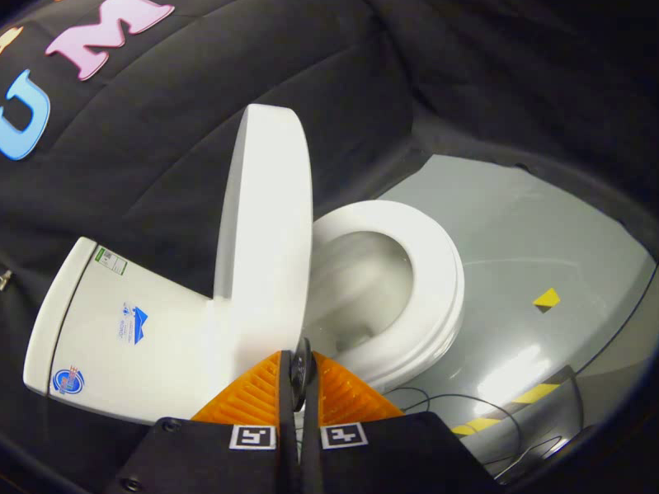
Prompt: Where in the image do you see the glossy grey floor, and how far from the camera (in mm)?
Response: (526, 227), 615 millimeters

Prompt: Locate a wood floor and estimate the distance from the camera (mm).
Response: not in the image

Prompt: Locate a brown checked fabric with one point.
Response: no brown checked fabric in view

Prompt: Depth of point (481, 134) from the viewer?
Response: about 798 millimeters

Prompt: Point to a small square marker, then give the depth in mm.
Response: (252, 436), 60 millimeters

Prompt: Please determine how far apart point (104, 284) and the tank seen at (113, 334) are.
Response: about 104 millimeters

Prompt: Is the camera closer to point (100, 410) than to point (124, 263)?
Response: yes

